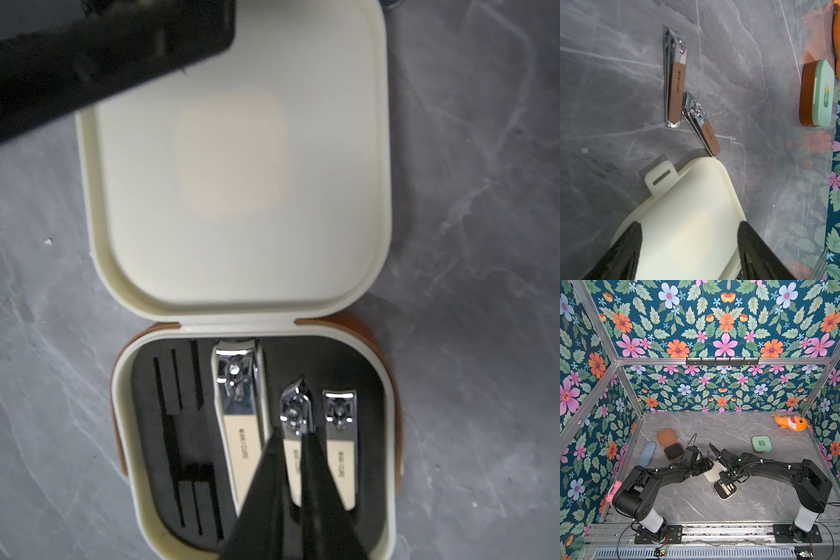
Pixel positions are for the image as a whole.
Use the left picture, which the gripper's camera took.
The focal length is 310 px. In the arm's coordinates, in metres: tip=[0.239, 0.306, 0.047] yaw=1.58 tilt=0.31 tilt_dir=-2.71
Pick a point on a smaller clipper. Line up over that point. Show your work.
Smaller clipper: pixel (340, 437)
Where the gripper would land: (286, 411)
Error right in the image ≈ 0.020 m
Error up in the image ≈ -0.007 m
Image right, in the arm's axes = (cos(yaw), sin(yaw)) = (cos(1.58), sin(1.58)) = (-0.009, 1.000)
Image up, in the arm's axes = (-sin(yaw), cos(yaw)) = (-1.000, -0.009)
Move = error right × image right + error up × image up = 0.020 × (-0.009, 1.000) + (-0.007) × (-1.000, -0.009) = (0.007, 0.020) m
Goal = tip + move = (0.239, 0.306) + (0.007, 0.020) = (0.246, 0.326) m
Length of the move = √(0.007² + 0.020²) = 0.021 m
Lined up to begin with (within 0.02 m)? 0.021 ≥ 0.02, so no
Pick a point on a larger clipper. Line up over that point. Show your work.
Larger clipper: pixel (239, 416)
Where the gripper would land: (286, 411)
Error right in the image ≈ -0.018 m
Error up in the image ≈ -0.004 m
Image right, in the arm's axes = (cos(yaw), sin(yaw)) = (cos(1.58), sin(1.58)) = (-0.009, 1.000)
Image up, in the arm's axes = (-sin(yaw), cos(yaw)) = (-1.000, -0.009)
Move = error right × image right + error up × image up = -0.018 × (-0.009, 1.000) + (-0.004) × (-1.000, -0.009) = (0.004, -0.018) m
Goal = tip + move = (0.239, 0.306) + (0.004, -0.018) = (0.243, 0.288) m
Length of the move = √(0.004² + (-0.018)²) = 0.018 m
Lined up to begin with (within 0.02 m)? 0.018 < 0.02, so yes
